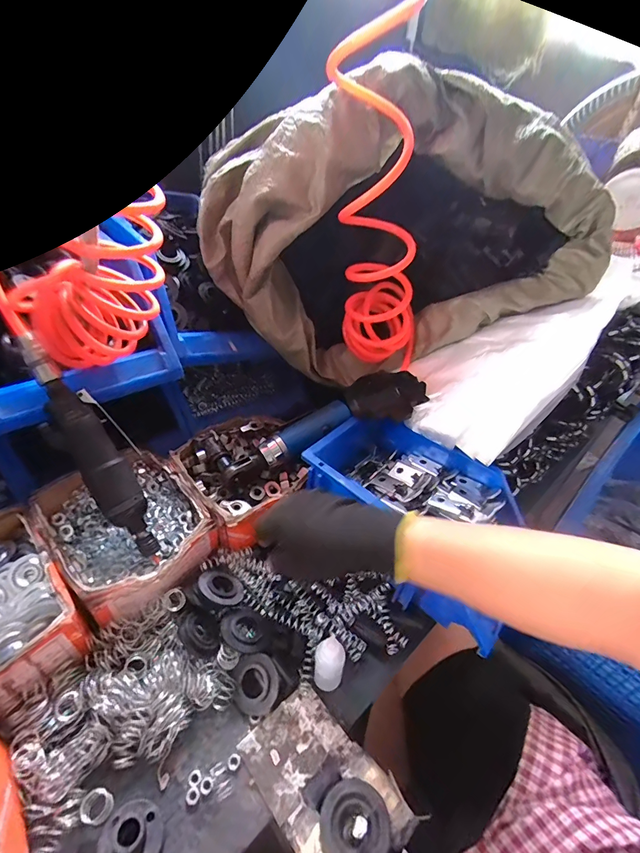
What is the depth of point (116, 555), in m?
0.391
